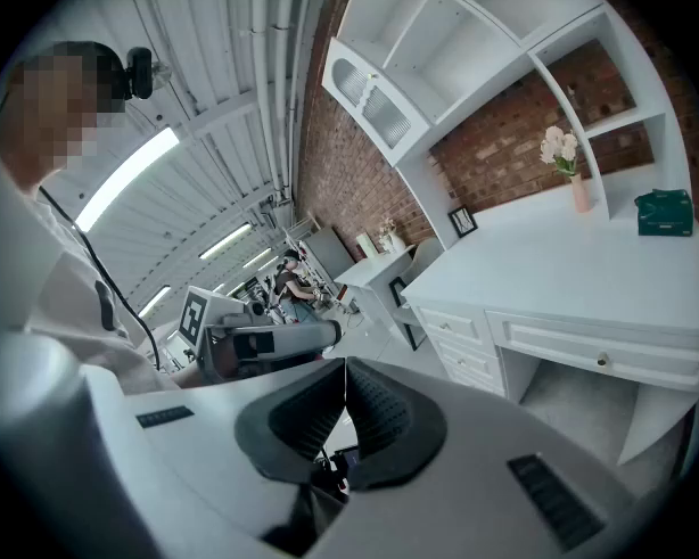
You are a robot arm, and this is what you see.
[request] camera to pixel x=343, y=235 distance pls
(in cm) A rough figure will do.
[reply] 271 cm
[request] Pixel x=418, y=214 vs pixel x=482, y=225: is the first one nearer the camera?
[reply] No
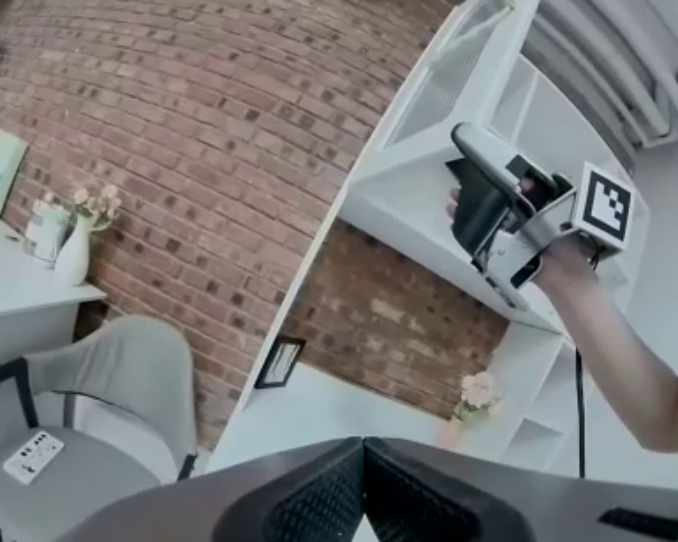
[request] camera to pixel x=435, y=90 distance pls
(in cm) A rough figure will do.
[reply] 52 cm
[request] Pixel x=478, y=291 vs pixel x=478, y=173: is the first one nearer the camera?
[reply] No
